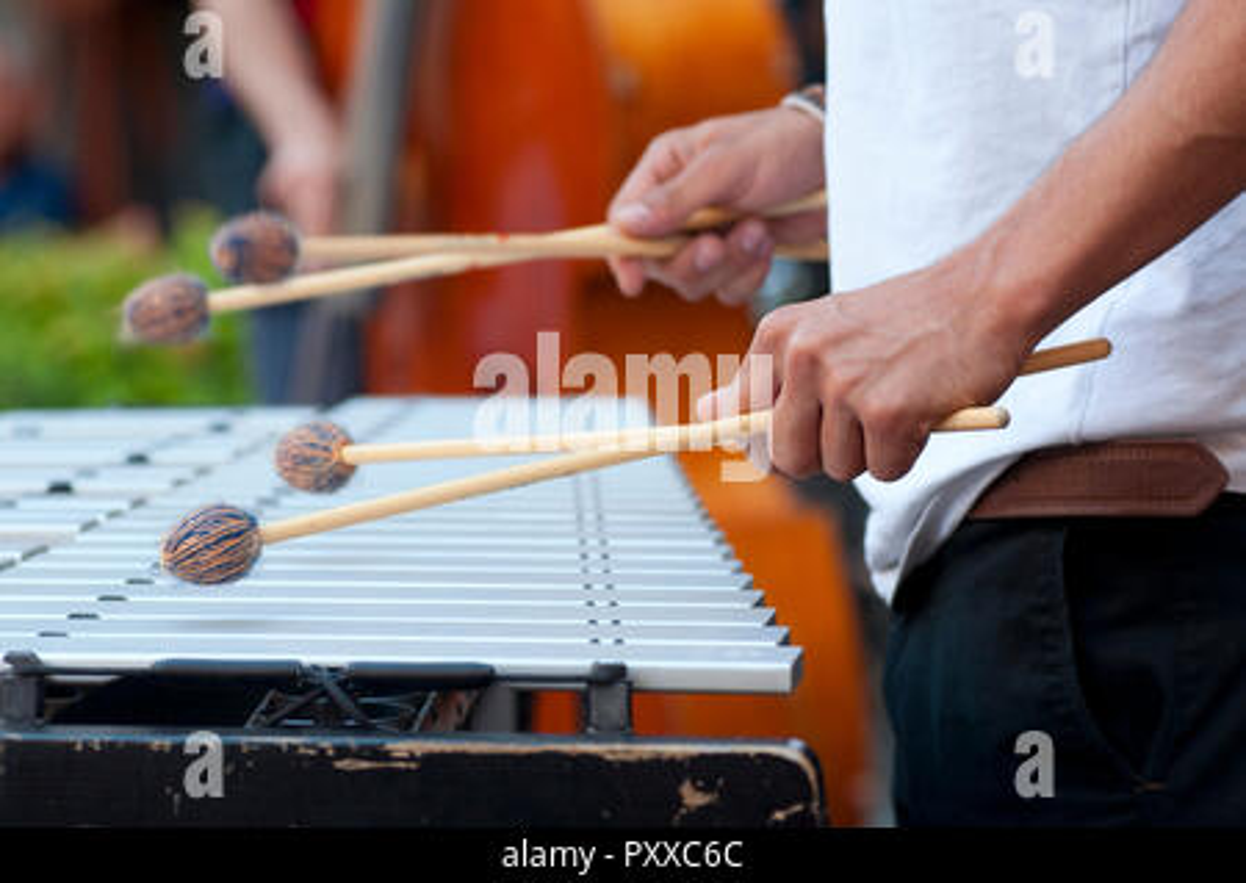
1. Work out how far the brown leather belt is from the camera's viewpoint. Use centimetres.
99.2
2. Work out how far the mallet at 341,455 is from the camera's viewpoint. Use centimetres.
106.2
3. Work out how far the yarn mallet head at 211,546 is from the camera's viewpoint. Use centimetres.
97.0
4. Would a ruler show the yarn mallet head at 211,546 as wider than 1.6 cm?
Yes.
